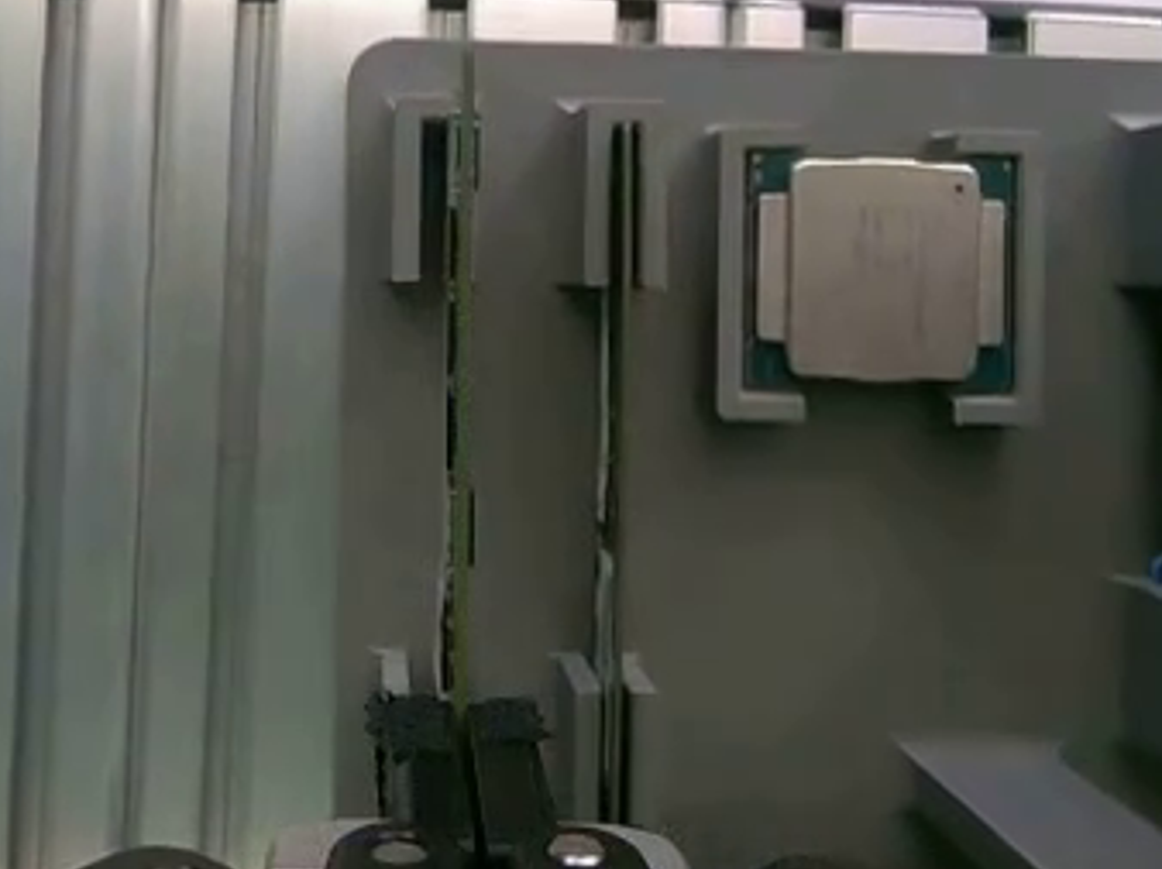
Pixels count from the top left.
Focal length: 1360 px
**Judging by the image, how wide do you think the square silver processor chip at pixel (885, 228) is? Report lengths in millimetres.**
38

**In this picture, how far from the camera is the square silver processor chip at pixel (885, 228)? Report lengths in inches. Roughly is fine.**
10

